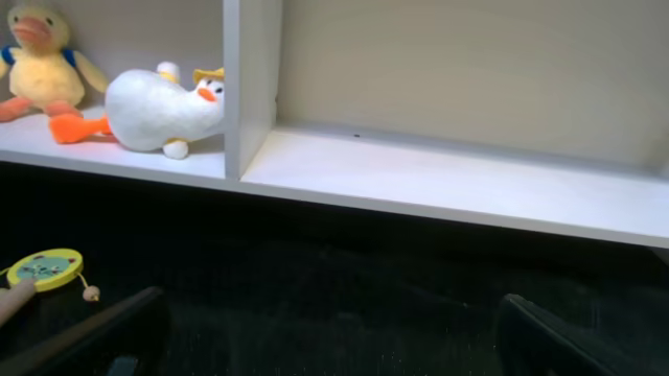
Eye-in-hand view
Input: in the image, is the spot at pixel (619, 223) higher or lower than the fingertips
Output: Higher.
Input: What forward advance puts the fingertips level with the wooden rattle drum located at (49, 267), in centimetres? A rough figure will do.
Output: Roughly 15 centimetres.
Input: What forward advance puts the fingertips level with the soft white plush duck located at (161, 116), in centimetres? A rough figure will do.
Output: Roughly 23 centimetres.
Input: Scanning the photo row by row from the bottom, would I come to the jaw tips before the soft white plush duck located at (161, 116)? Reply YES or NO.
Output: YES.
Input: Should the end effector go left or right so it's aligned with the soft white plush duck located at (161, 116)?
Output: Left.
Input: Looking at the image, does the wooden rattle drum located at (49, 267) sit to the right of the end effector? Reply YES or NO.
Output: NO.
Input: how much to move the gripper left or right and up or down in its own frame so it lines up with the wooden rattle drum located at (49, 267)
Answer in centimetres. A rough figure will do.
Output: Left by 25 centimetres, down by 12 centimetres.
